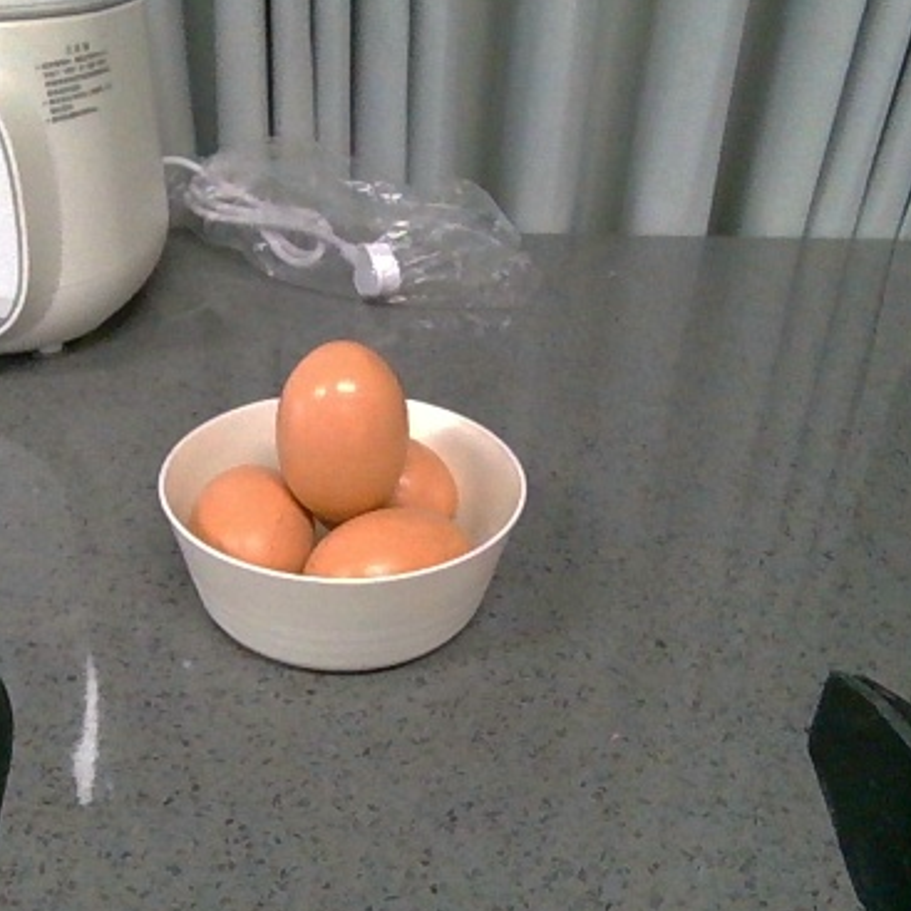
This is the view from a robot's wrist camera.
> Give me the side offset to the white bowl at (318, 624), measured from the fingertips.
left 0.3 inches
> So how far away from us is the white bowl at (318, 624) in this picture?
11.4 inches
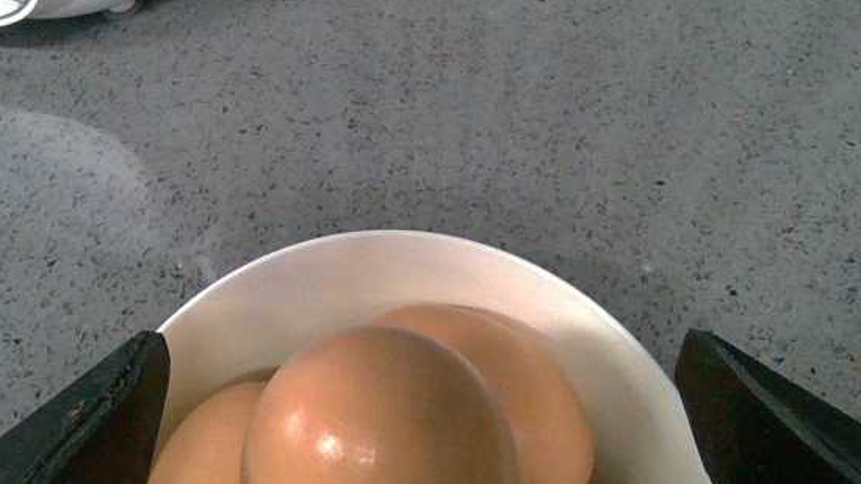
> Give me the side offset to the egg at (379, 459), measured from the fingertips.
left 0.2 inches
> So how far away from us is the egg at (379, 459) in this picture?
3.2 inches
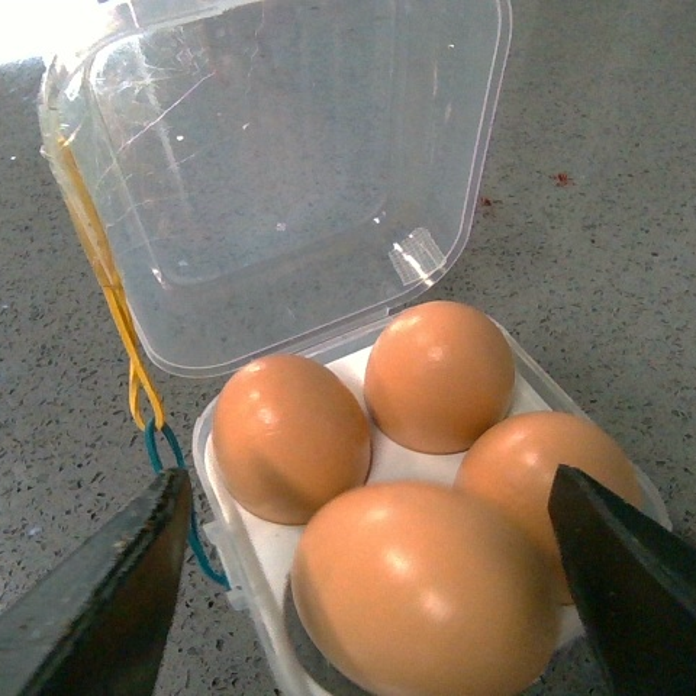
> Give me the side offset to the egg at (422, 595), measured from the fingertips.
right 0.4 inches
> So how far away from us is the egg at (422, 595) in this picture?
3.8 inches
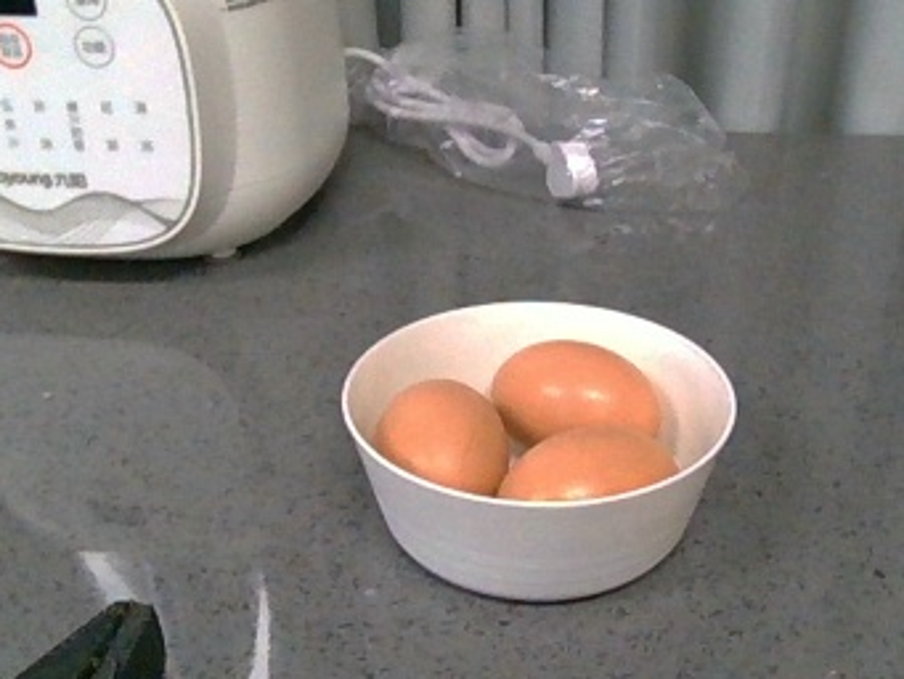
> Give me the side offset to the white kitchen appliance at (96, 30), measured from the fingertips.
left 6.6 inches
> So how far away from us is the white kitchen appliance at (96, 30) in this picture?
16.9 inches
